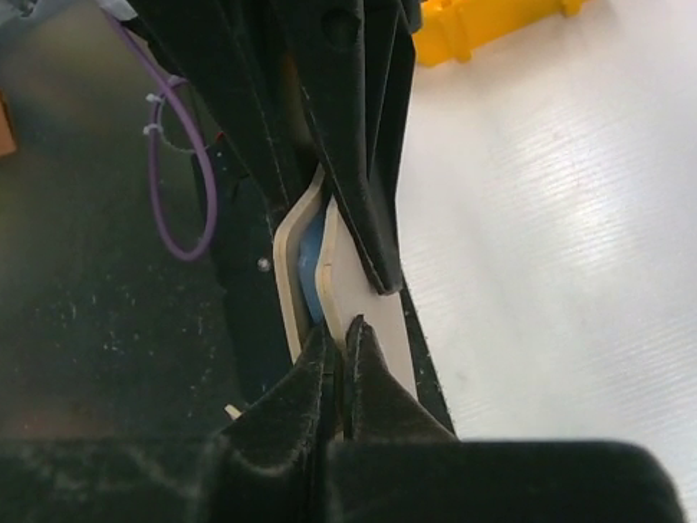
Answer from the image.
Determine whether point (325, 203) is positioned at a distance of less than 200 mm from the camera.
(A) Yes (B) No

(A) Yes

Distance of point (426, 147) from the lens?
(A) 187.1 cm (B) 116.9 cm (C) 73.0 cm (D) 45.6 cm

(D) 45.6 cm

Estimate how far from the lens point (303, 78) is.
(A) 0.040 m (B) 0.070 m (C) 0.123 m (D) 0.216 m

(C) 0.123 m

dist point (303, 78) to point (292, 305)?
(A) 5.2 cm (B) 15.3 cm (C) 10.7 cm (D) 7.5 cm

(A) 5.2 cm

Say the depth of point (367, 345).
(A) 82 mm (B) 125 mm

(B) 125 mm

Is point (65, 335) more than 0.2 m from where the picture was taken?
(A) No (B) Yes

(B) Yes

